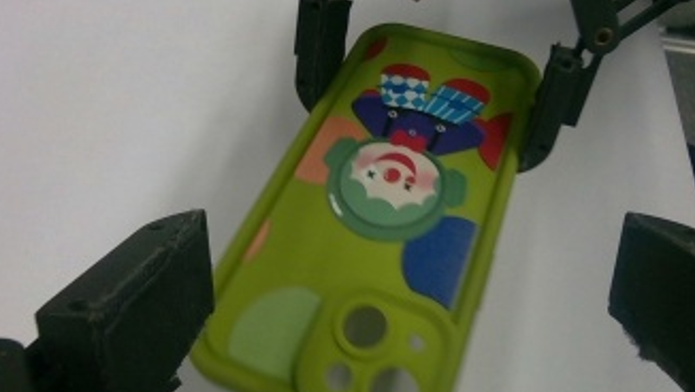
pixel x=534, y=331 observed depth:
18 cm
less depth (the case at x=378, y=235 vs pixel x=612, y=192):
the case at x=378, y=235
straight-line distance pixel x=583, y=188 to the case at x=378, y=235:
14 cm
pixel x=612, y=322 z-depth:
18 cm
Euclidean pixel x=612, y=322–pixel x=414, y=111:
12 cm
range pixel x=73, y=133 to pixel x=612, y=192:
27 cm
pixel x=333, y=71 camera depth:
16 cm
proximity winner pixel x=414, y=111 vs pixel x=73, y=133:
pixel x=414, y=111
